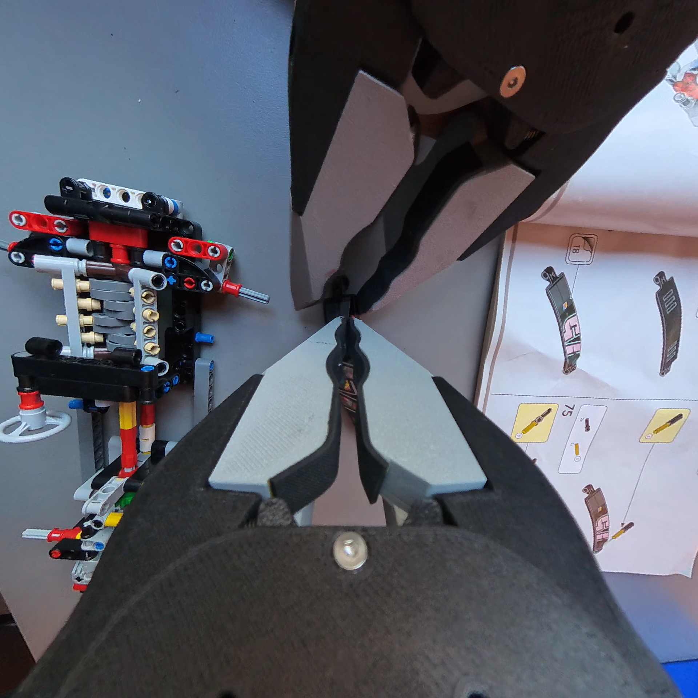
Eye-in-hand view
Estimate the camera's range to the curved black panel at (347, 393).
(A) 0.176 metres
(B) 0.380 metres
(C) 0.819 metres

A

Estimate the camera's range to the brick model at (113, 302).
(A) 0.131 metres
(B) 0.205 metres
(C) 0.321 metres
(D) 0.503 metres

A

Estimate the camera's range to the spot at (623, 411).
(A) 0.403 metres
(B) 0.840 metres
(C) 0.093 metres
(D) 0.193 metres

D

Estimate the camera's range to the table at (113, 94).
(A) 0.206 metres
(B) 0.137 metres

B

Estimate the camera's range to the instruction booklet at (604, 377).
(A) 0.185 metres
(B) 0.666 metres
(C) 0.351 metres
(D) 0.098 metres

A

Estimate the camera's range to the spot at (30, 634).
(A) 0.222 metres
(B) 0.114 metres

A

